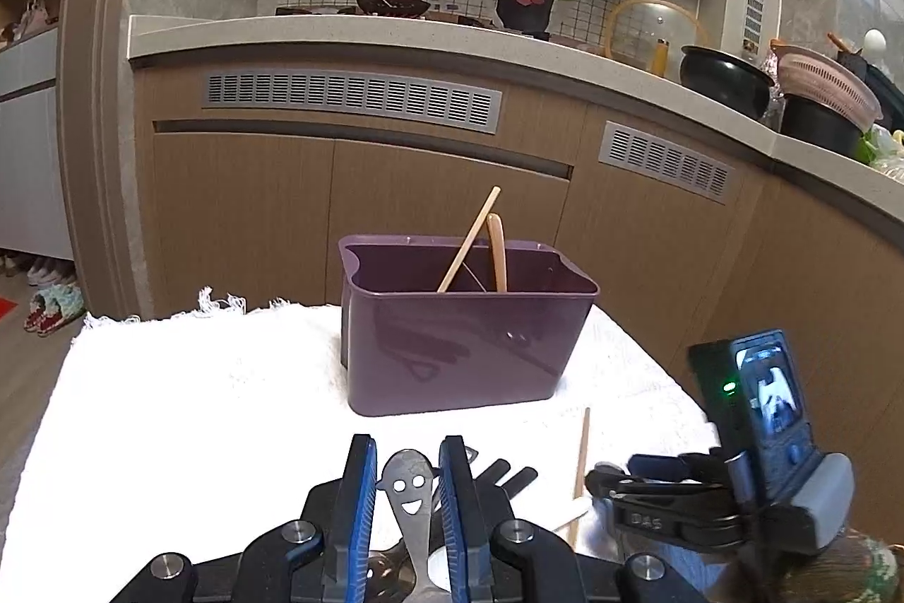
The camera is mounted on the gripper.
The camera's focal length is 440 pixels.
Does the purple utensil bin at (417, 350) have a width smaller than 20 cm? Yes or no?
yes
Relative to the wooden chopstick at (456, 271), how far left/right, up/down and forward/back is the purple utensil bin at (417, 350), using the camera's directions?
3.1 cm left, 6.0 cm down and 4.4 cm back
